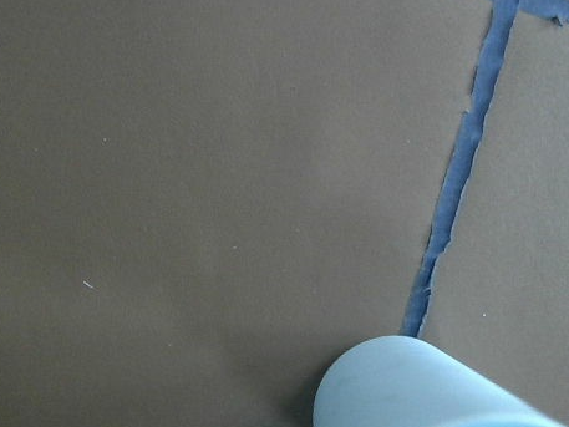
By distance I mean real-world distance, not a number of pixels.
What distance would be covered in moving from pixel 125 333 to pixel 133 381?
1.8cm

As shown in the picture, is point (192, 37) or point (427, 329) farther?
point (427, 329)

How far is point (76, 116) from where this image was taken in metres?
0.201

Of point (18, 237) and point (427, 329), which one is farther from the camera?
point (427, 329)

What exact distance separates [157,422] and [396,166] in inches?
5.06

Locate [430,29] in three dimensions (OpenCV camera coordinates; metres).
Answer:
(0.054, -0.068, 0.211)

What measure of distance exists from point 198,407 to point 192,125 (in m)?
0.103

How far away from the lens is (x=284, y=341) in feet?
0.713

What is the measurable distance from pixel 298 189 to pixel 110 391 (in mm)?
99

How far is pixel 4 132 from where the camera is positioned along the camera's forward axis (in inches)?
7.82

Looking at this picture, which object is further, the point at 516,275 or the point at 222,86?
the point at 516,275

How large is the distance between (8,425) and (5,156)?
9.4 centimetres

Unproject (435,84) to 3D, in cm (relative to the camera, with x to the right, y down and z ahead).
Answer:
(5.6, -4.9, 21.4)

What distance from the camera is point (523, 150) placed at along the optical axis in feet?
0.723

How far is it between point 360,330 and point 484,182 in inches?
2.91

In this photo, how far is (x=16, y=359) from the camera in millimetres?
207

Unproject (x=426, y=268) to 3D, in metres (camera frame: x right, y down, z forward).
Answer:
(0.054, 0.021, 0.221)

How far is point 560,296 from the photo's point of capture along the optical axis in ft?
0.751

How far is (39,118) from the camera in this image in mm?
199

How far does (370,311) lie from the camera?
22.0cm

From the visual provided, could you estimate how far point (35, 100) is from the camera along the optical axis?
199 mm
